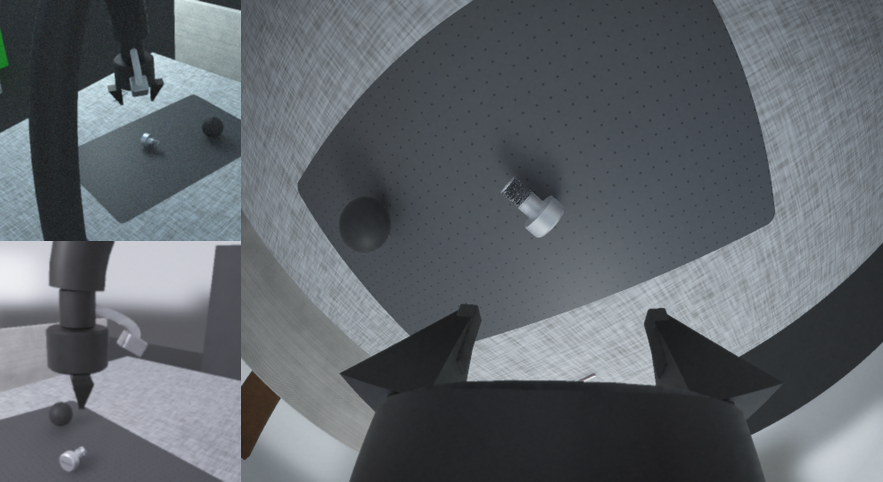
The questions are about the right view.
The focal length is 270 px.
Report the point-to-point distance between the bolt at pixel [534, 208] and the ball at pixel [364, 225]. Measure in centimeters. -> 13.7
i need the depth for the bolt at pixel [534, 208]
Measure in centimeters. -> 18.8
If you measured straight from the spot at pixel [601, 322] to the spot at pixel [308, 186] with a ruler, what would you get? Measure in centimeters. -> 35.4
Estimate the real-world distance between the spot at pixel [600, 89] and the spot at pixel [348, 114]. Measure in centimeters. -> 21.4
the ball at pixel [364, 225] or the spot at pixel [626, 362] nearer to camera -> ball at pixel [364, 225]
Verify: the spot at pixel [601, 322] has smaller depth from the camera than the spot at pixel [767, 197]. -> no
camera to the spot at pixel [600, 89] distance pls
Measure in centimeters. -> 16.7
